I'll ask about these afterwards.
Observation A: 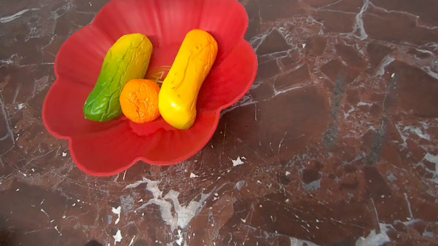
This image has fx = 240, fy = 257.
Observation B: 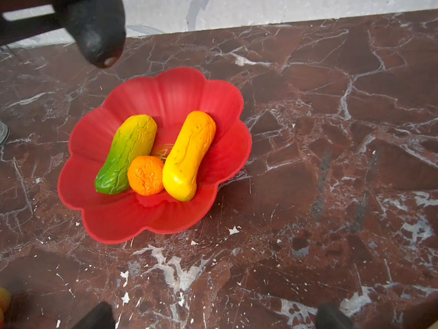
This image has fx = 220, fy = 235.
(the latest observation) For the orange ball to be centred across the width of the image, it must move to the right.
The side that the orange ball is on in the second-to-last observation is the left.
